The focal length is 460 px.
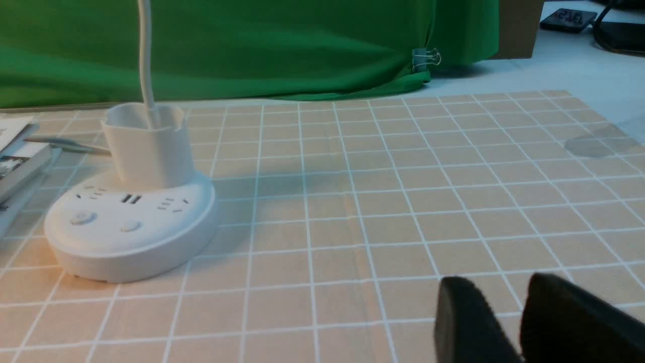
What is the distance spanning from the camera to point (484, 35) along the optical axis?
641 millimetres

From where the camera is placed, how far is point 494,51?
0.664 m

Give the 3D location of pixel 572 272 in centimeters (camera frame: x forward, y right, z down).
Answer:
(35.1, 19.2, 6.6)

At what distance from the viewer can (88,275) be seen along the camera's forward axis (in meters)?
0.341

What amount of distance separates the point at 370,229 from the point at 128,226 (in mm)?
195

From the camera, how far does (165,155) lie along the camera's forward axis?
1.235ft

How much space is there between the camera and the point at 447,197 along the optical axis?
1.419ft

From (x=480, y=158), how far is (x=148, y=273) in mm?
346

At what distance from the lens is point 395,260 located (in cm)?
36.2

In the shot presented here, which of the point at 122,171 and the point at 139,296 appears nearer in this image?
the point at 139,296

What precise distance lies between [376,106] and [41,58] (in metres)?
0.428

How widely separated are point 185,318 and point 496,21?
56.9cm

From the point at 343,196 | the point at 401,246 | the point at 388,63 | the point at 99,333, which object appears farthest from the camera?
the point at 388,63

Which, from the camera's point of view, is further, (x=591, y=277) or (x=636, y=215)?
(x=636, y=215)

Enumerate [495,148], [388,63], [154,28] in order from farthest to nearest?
[388,63] > [154,28] > [495,148]

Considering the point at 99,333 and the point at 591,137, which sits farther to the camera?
the point at 591,137

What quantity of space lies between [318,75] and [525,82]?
300 mm

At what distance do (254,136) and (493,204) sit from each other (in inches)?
10.71

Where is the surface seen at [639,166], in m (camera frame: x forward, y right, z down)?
(0.473, 0.328, -0.020)

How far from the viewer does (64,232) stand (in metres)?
0.348

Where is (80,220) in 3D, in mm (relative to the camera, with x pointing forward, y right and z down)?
(353, -186, 26)

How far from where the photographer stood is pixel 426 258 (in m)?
0.364

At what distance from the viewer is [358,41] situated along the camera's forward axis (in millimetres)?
599
